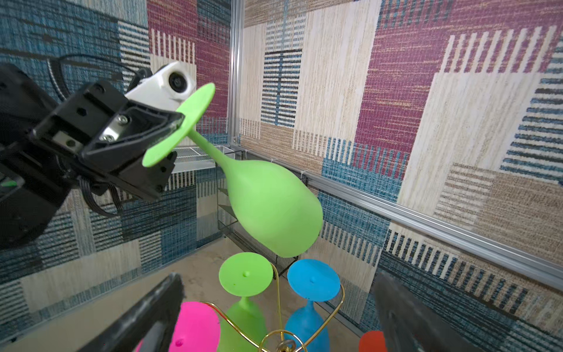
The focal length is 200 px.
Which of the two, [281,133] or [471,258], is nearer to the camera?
[471,258]

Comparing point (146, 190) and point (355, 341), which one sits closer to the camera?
point (146, 190)

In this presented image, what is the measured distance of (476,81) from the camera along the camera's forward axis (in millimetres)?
362

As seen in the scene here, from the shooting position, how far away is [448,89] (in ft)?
1.27

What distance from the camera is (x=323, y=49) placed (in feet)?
1.76

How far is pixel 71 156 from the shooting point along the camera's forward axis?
0.17m

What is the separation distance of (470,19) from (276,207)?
18.74 inches

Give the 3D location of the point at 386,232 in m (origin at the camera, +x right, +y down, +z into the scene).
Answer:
(0.286, 0.146, 0.525)

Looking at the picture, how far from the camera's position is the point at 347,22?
1.587ft

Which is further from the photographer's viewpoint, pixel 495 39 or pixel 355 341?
pixel 355 341

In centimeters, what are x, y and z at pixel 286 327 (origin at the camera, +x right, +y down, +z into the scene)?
(1.4, 23.0, 31.7)

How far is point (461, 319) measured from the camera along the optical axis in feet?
1.47

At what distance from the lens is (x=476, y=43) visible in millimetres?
352

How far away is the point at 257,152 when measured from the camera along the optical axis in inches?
30.15

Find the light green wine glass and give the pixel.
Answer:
[267,207]

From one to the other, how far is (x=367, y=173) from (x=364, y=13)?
35.4 centimetres

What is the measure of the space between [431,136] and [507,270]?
283 millimetres

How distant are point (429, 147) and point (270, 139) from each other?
469mm
